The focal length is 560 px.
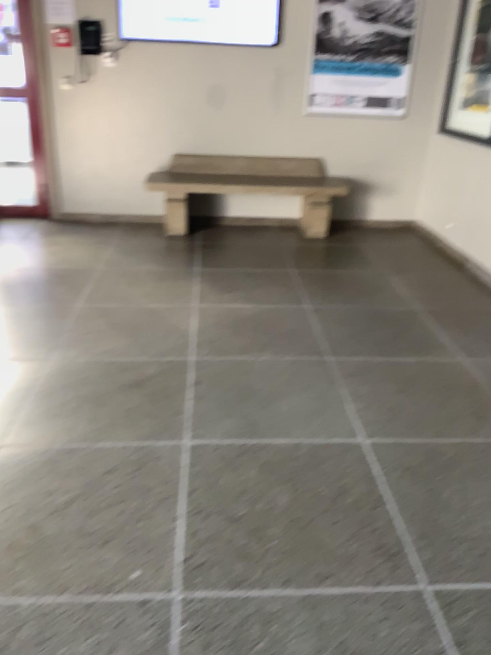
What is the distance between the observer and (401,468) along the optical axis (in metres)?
2.04

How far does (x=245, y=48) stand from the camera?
456 centimetres

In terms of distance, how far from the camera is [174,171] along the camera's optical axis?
4.68 metres

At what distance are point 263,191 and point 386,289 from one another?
1.41m

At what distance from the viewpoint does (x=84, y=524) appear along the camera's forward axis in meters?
1.73

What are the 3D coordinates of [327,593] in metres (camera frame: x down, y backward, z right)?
(0.74, -1.53, 0.22)

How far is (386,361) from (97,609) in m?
1.83

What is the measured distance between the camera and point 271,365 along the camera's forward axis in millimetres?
2703

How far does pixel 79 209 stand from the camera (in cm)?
497

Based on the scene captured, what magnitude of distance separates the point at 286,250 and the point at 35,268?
190 cm

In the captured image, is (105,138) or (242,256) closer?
(242,256)

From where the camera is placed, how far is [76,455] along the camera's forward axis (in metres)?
2.04

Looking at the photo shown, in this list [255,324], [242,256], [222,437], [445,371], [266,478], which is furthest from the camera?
[242,256]

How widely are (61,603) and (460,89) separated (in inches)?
173

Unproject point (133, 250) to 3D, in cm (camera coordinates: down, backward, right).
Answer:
(-58, -431, -88)

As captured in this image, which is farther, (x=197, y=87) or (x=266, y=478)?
(x=197, y=87)

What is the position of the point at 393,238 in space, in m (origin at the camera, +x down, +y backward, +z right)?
(-0.78, -4.97, 1.32)

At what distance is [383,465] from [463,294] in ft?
6.61

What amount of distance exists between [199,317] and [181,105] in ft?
7.90

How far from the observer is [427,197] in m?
4.83

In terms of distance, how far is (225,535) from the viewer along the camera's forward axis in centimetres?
172

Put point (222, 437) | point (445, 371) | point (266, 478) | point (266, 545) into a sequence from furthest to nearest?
point (445, 371) > point (222, 437) > point (266, 478) > point (266, 545)

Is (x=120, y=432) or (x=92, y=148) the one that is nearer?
(x=120, y=432)
